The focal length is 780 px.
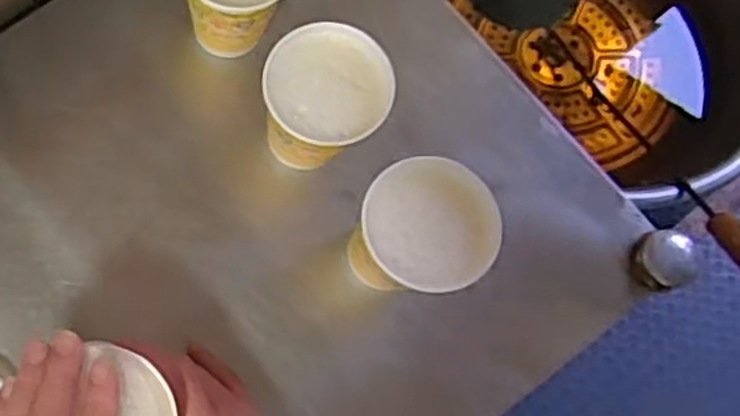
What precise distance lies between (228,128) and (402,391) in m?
0.22

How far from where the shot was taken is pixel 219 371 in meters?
0.49

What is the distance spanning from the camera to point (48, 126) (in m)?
0.54

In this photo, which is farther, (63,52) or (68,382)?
(63,52)

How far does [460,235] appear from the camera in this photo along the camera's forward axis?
1.559 ft

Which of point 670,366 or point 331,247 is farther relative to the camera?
point 670,366

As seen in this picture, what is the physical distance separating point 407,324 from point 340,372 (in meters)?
0.06

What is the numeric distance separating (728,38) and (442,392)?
48.8 centimetres

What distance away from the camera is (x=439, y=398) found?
1.792 ft

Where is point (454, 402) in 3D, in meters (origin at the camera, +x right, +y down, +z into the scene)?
(0.050, 0.127, 0.547)

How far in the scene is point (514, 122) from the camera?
0.60 m

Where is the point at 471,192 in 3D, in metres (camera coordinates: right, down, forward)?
(0.053, -0.009, 0.476)

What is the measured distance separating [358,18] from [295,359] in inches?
10.26

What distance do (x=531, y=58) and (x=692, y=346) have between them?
0.74 metres

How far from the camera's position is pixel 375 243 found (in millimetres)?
465

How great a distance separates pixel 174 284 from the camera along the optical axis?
1.716 ft

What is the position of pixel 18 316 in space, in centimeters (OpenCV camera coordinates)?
(-23.8, 7.6, 49.2)

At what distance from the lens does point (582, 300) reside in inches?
23.23

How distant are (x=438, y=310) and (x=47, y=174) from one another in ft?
0.96

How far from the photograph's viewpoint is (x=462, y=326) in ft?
1.85

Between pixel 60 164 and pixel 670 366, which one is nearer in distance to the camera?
pixel 60 164

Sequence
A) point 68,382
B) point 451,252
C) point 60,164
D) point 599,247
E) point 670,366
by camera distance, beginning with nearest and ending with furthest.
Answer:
point 68,382, point 451,252, point 60,164, point 599,247, point 670,366

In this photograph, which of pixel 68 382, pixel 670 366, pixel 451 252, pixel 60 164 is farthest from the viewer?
pixel 670 366
